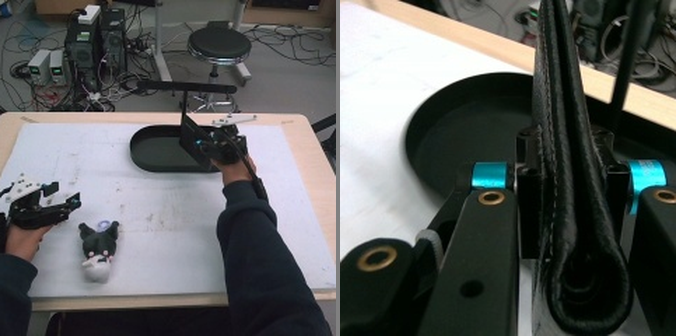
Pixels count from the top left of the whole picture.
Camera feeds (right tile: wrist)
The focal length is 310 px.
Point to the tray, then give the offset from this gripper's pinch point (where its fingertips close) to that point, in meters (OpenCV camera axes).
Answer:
(452, 118), offset (-0.072, -0.054, 0.188)

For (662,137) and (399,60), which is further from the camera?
(399,60)

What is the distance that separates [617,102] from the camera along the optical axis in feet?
0.776

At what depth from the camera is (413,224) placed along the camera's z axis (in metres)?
0.232

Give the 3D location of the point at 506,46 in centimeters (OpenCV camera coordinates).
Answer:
(-0.2, -16.6, 41.8)

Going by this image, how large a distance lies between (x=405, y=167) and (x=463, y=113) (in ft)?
0.252

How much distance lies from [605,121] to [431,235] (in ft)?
0.741

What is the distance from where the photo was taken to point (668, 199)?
70 mm

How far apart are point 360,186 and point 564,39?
0.206 meters

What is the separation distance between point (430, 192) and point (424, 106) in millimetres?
90

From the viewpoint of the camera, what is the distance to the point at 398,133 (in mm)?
296

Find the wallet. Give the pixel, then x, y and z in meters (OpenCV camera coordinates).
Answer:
[570, 140], at (0.019, -0.008, 0.093)

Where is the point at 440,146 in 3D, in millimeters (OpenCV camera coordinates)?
(-60, -20, 280)

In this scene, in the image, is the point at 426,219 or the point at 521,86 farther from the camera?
the point at 521,86

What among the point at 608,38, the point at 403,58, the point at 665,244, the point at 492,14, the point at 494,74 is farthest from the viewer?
the point at 492,14

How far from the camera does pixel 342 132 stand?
303mm

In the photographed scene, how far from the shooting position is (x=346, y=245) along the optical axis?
0.226m

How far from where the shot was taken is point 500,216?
6.8cm

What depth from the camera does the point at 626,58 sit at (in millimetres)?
205
